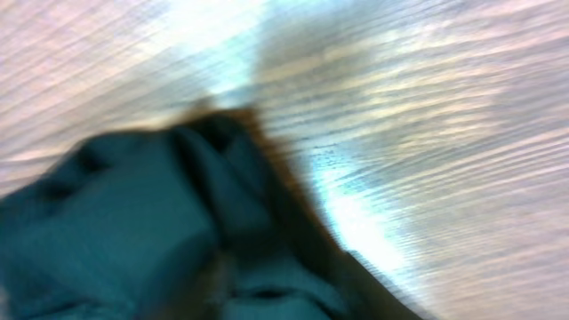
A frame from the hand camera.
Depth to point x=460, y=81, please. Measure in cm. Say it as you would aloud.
Fifteen centimetres
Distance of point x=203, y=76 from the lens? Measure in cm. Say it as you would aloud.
Sixteen centimetres
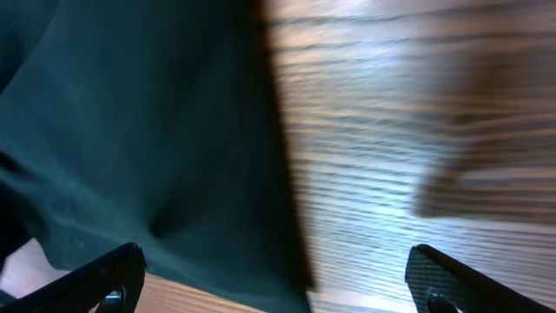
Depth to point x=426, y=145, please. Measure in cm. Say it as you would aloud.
Nine centimetres
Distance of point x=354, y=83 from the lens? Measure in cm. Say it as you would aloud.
Ten centimetres
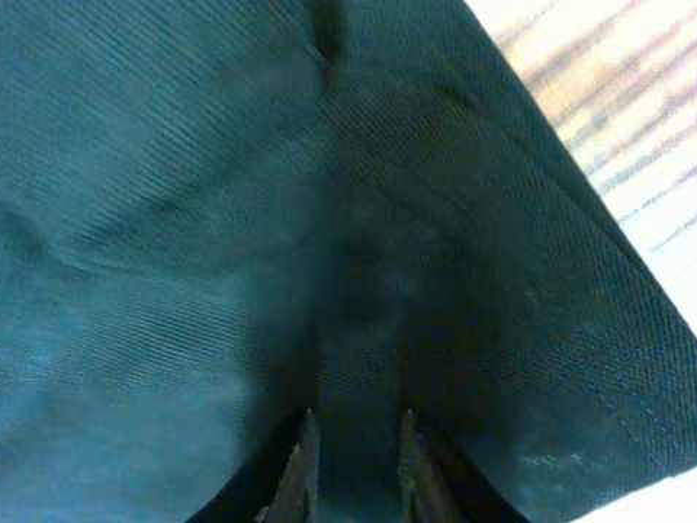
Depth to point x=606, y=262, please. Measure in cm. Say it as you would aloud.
Nine centimetres
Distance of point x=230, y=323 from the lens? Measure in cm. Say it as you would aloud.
Ten centimetres
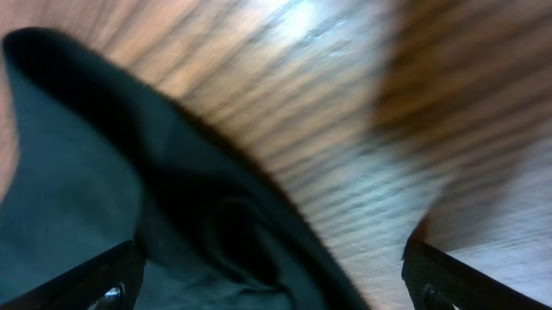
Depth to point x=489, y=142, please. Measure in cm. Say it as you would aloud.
Seven centimetres
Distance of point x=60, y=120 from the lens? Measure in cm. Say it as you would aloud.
Eleven centimetres
